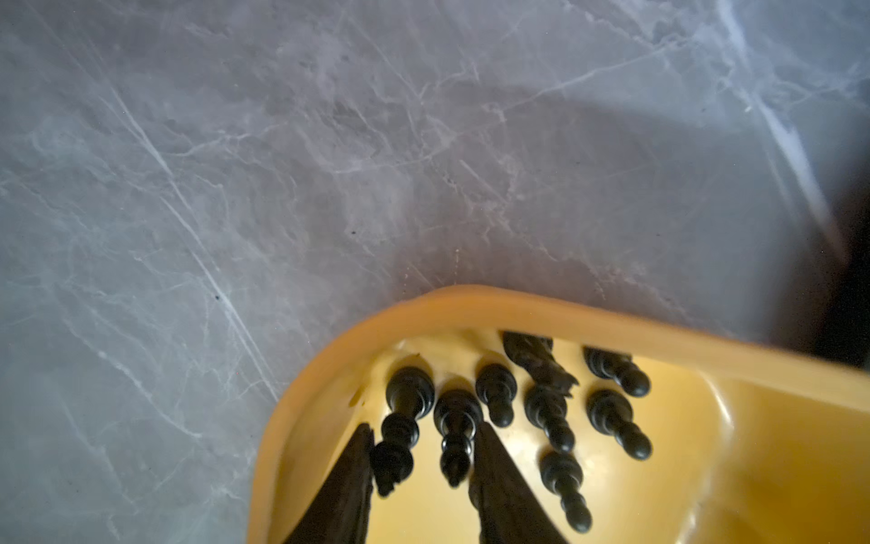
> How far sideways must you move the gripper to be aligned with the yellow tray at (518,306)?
1.7 centimeters to the right.
